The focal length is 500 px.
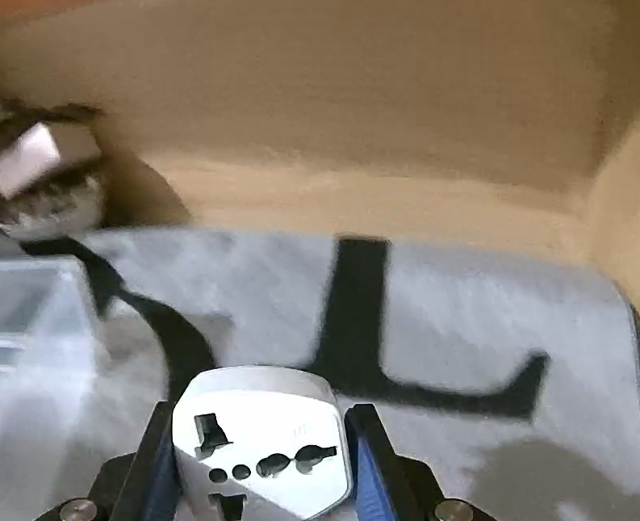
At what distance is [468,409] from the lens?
0.260 metres

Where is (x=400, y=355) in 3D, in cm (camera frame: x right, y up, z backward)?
(4.9, -5.6, -29.4)

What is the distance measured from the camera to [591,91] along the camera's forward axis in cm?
33.7

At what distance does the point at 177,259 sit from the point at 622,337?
12.56 inches

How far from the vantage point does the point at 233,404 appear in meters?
0.101

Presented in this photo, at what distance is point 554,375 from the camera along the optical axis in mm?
275

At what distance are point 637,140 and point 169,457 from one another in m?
0.345

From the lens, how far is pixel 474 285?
13.03 inches

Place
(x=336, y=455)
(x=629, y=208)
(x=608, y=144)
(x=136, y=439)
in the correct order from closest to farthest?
(x=336, y=455), (x=136, y=439), (x=629, y=208), (x=608, y=144)

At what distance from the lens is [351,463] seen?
0.107 meters

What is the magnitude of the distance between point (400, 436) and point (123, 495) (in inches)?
7.67

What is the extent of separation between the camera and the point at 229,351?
0.972ft

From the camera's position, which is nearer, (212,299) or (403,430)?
(403,430)

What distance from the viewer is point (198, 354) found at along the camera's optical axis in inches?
11.54

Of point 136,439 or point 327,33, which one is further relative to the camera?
point 327,33

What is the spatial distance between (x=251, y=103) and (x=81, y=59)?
15.8 centimetres

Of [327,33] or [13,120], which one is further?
[13,120]

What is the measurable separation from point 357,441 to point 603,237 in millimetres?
329

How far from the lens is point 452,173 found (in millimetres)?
399

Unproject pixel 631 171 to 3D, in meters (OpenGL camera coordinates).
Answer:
(0.223, 0.066, -0.301)

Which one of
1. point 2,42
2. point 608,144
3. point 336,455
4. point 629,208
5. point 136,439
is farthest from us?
point 2,42

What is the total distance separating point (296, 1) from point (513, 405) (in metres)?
0.311

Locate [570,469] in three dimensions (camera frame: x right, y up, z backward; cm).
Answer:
(13.6, -10.6, -22.3)
